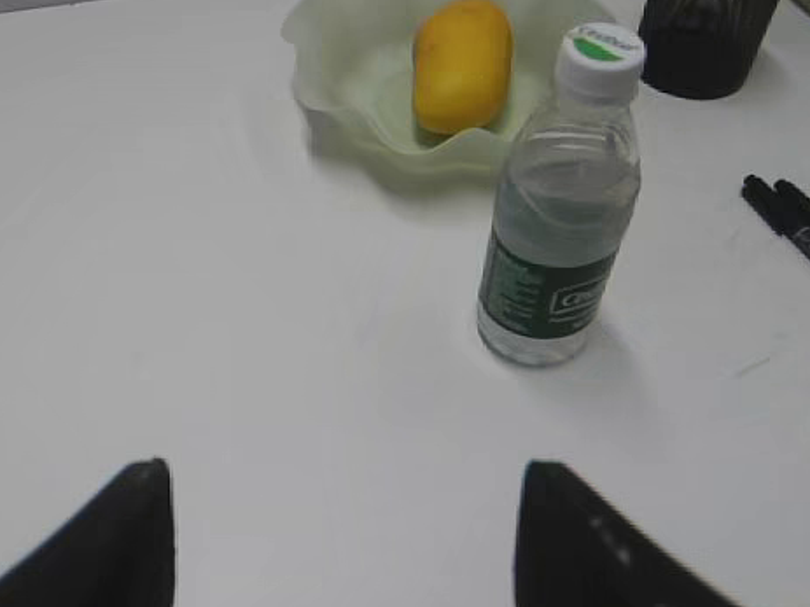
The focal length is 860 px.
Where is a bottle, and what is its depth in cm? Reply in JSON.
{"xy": [569, 188], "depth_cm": 35.0}
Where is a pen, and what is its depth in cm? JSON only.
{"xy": [786, 223], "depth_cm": 49.1}
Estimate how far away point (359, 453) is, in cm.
40.2
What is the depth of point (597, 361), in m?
0.436
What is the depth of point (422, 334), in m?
0.448
